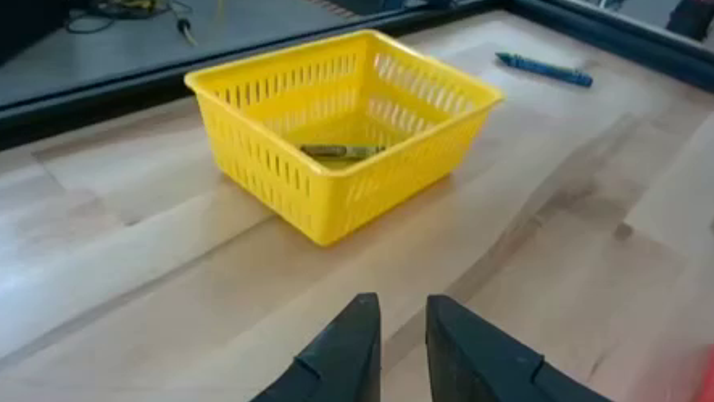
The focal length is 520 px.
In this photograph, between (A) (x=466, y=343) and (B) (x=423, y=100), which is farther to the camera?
(B) (x=423, y=100)

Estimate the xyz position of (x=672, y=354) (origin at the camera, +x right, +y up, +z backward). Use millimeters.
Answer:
(153, -74, -247)

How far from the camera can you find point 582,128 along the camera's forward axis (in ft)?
1.408

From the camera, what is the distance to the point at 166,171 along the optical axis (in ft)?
0.985

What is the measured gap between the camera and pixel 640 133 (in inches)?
17.22

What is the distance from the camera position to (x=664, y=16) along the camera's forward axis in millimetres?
3413

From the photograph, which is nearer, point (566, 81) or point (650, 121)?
point (650, 121)

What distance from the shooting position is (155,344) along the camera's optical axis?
8.23 inches

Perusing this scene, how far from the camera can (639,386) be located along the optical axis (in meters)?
0.228

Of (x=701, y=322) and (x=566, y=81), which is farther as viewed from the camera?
(x=566, y=81)

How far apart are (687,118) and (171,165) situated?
1.469ft

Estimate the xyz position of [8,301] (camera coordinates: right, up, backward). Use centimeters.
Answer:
(-14.6, -4.2, -21.5)

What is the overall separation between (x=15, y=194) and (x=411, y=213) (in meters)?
0.210

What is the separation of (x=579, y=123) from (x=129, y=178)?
34.6 centimetres

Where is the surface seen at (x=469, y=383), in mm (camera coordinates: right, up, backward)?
(17, -27, -77)

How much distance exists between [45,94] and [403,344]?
0.253 metres

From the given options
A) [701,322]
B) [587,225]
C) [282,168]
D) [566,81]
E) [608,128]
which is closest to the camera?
[282,168]

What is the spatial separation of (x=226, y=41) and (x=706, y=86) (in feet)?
7.617

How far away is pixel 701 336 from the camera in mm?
259

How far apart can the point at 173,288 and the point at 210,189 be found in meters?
0.074

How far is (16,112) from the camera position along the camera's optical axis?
294 mm

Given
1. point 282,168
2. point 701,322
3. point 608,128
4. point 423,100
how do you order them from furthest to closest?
point 608,128 → point 423,100 → point 701,322 → point 282,168

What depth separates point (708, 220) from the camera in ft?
1.140
